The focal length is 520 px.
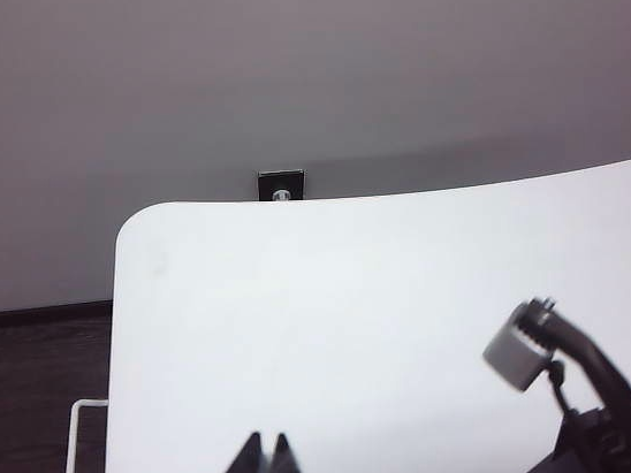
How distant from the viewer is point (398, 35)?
78.0cm

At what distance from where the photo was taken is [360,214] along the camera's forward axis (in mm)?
532

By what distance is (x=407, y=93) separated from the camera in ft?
2.84

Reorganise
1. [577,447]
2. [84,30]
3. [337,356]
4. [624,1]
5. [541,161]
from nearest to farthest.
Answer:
[577,447] < [337,356] < [84,30] < [624,1] < [541,161]

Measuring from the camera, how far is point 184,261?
48.1cm

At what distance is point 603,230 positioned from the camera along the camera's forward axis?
533 mm

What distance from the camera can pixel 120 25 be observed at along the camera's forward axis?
2.304 ft

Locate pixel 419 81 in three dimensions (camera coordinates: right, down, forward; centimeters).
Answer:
(16.8, -25.1, 84.9)

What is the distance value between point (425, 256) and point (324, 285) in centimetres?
10.6

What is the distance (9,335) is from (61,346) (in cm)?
12.2

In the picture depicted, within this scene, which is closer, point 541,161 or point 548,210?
point 548,210

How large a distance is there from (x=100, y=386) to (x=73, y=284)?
0.22 m

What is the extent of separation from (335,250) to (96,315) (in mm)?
886

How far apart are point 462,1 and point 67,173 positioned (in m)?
0.68

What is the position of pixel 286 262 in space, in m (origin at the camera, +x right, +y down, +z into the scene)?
(-0.027, 0.025, 0.488)

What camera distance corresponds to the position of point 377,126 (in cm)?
90.7

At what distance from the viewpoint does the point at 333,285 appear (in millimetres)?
473

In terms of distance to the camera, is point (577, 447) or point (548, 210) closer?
point (577, 447)

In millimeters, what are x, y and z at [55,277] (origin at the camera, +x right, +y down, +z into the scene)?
(-535, 86, 1083)

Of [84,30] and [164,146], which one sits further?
[164,146]

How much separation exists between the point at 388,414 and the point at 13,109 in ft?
2.29

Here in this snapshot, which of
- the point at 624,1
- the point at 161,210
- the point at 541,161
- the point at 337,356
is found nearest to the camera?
the point at 337,356

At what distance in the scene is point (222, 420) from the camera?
0.39 meters
